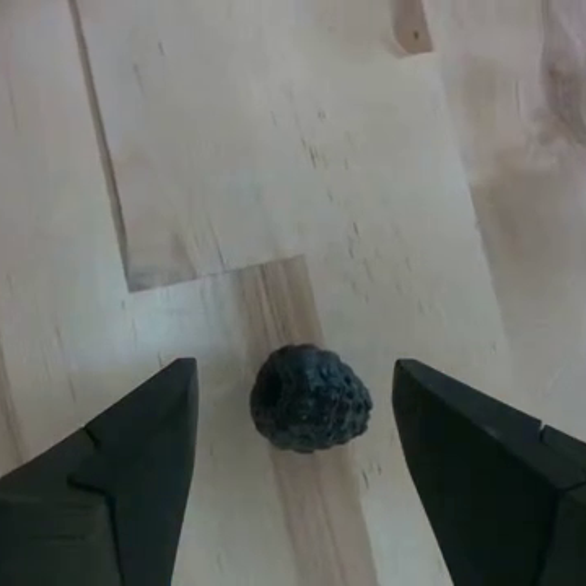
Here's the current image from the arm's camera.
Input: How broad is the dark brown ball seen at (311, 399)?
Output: 1.0 inches
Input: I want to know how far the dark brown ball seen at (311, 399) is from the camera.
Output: 4.4 inches
